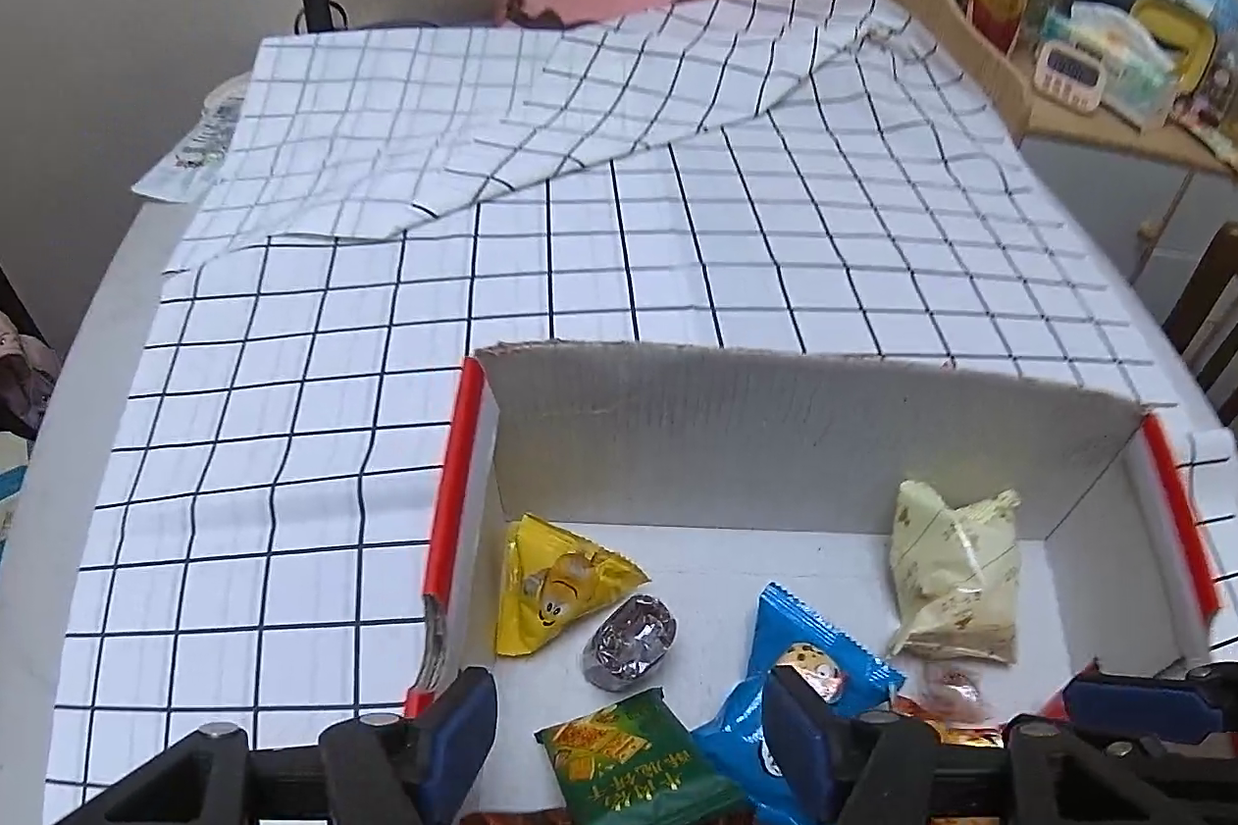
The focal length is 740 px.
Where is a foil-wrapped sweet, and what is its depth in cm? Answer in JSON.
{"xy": [631, 644], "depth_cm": 27.7}
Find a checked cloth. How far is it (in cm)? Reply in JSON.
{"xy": [639, 228], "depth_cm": 46.3}
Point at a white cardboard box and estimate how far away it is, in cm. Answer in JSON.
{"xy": [796, 434], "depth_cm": 28.4}
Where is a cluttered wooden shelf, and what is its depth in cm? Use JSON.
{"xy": [1119, 51], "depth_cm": 56.3}
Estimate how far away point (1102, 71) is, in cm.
55.6
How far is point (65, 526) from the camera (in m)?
0.325
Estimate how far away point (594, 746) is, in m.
0.248
